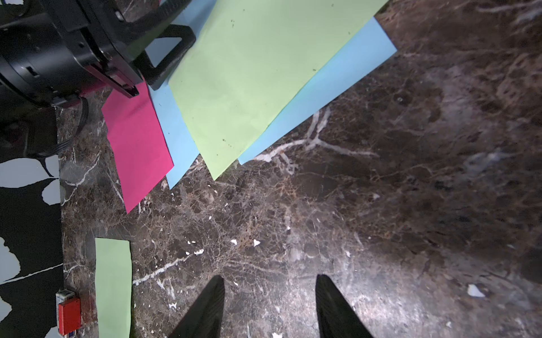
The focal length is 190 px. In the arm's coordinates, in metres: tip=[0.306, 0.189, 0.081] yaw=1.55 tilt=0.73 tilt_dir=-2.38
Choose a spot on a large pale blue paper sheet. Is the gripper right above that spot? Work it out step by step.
Large pale blue paper sheet: at (369, 48)
Where the gripper would land: (315, 243)
Error right in the image ≈ 0.041 m
Error up in the image ≈ 0.136 m
Image right, in the arm's axes = (cos(yaw), sin(yaw)) = (cos(1.55), sin(1.55)) = (0.021, 1.000)
Image up, in the arm's axes = (-sin(yaw), cos(yaw)) = (-1.000, 0.021)
Move = error right * image right + error up * image up = 0.041 * (0.021, 1.000) + 0.136 * (-1.000, 0.021) = (-0.135, 0.044) m
New position = tip + move = (0.306, 0.189) + (-0.135, 0.044) = (0.171, 0.233) m
Distance to move = sqrt((-0.135)^2 + 0.044^2) = 0.142 m
Lined up (within 0.02 m)? 0.142 >= 0.02, so no
